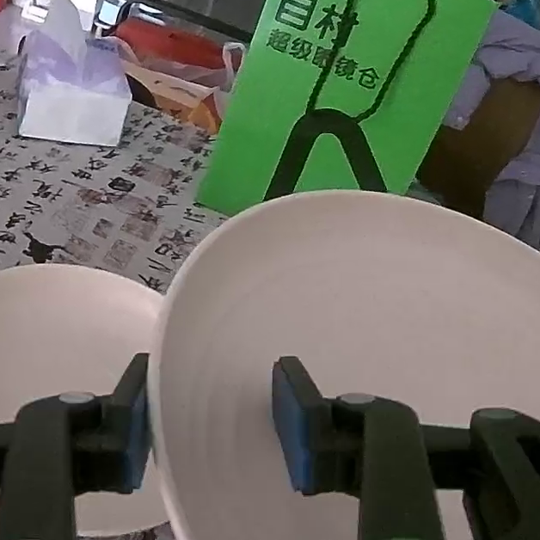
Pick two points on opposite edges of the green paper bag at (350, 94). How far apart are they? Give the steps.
Physical span ≈ 17.6 cm
Edges: (246, 56), (438, 127)
Span in the image = √((438 - 246)² + (127 - 56)²) = 205 px
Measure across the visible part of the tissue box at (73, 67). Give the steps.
Physical span ≈ 10.4 cm
Edges: (21, 63), (124, 72)
Span in the image = √((124 - 21)² + (72 - 63)²) = 103 px
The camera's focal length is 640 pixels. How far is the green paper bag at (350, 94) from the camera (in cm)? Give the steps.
Depth = focal length × physical span / span in the image = 640 × 17.6 / 205 = 54.9 cm
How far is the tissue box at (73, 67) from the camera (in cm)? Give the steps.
Depth = focal length × physical span / span in the image = 640 × 10.4 / 103 = 64.6 cm
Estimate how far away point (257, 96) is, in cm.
55.7
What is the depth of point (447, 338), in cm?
21.7
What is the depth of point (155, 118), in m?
0.732
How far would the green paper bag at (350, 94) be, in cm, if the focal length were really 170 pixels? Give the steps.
Depth = focal length × physical span / span in the image = 170 × 17.6 / 205 = 14.6 cm
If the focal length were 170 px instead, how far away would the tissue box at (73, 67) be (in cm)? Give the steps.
Depth = focal length × physical span / span in the image = 170 × 10.4 / 103 = 17.2 cm
